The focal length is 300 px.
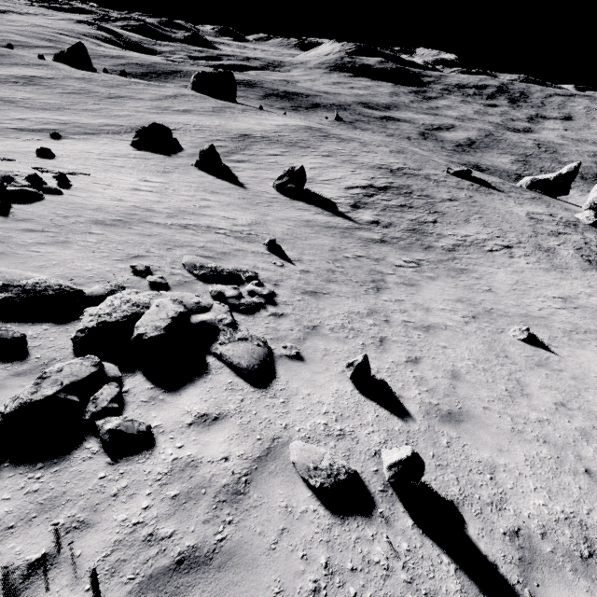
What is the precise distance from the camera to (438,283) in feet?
50.2

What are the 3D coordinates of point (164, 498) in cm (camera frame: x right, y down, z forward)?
(-170, 255, 380)

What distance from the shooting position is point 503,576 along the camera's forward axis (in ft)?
13.7

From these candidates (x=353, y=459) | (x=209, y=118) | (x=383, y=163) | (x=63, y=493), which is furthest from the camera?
(x=209, y=118)

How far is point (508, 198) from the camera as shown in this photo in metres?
35.9

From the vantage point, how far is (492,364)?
9391mm

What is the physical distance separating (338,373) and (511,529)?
3.92 metres

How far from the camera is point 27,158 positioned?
21.6 metres

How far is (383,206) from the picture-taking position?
2611cm

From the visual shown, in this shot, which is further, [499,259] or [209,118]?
[209,118]

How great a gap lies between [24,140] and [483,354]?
1705 inches

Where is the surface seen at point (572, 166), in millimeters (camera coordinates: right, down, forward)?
(42019, -20258, 45812)

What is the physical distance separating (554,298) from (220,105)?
70.6 meters

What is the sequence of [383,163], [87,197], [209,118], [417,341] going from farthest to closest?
[209,118]
[383,163]
[87,197]
[417,341]

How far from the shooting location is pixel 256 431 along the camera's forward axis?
505 cm

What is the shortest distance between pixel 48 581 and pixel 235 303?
20.6 ft

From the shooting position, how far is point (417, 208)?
27.0 meters

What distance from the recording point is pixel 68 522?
336cm

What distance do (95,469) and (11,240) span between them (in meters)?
8.29

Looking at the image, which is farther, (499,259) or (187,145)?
(187,145)

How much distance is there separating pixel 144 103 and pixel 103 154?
40040mm

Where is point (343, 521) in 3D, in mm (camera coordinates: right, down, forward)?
(630, 3111, 4156)

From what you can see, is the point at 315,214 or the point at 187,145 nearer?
the point at 315,214
